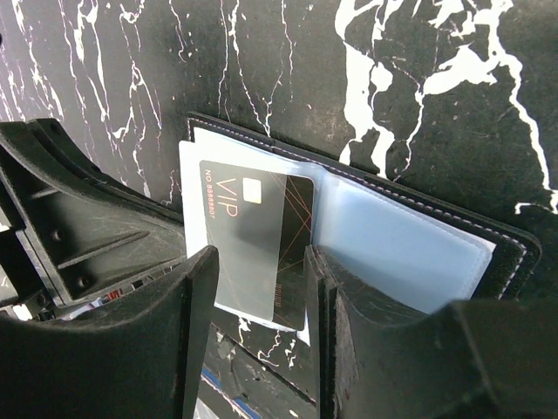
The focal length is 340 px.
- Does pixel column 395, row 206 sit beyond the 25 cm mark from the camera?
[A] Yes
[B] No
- B
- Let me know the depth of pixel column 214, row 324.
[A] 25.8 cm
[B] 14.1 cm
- A
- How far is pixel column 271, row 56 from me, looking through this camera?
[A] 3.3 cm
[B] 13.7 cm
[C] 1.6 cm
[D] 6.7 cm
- B
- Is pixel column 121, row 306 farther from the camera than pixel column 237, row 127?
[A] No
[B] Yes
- A
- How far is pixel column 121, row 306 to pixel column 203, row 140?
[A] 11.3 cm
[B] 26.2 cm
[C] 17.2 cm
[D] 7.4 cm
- A
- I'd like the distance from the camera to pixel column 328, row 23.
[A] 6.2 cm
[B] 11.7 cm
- B
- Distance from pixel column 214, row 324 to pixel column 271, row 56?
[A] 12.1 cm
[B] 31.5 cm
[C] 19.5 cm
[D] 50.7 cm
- C
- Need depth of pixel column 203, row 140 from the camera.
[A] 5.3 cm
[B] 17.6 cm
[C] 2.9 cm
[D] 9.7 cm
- B
